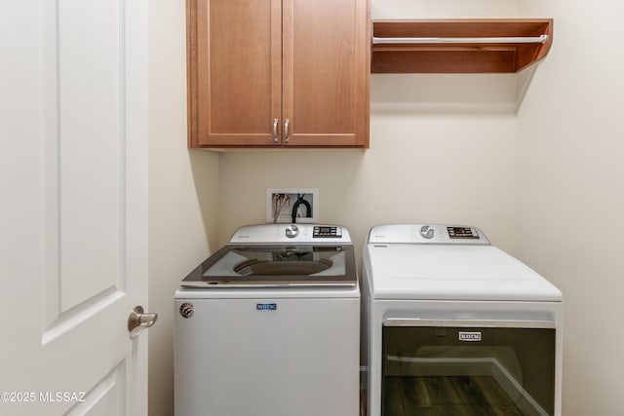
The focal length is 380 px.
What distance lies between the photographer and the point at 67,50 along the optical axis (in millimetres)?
740

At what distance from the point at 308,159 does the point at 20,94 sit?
5.21 feet

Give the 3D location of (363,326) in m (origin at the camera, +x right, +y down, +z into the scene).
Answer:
(0.24, 0.55, 1.78)

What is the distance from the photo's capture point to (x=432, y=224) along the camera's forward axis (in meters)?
2.04

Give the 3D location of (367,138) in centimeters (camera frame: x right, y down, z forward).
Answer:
(25, -32, 175)

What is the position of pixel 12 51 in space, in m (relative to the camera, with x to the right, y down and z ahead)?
(-0.48, -0.25, 0.61)

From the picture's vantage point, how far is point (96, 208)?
847 mm

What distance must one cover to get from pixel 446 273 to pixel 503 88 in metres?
1.24

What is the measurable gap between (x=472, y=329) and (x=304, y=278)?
0.60 metres

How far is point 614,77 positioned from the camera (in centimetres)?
135

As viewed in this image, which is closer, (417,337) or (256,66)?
(417,337)

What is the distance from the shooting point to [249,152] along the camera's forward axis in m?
2.13

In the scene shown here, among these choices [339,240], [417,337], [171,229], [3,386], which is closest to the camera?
[3,386]

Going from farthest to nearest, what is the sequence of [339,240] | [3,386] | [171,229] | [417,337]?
[339,240]
[171,229]
[417,337]
[3,386]

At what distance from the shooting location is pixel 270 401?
1.35 meters

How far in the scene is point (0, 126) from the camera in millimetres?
586

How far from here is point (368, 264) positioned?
1.65 metres

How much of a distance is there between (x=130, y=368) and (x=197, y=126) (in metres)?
1.07

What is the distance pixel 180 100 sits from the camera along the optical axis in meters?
1.64

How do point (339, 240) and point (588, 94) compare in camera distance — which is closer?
point (588, 94)

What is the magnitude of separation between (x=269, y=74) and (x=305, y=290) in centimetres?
98

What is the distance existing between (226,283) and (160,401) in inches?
24.1

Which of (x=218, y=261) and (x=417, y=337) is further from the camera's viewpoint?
(x=218, y=261)
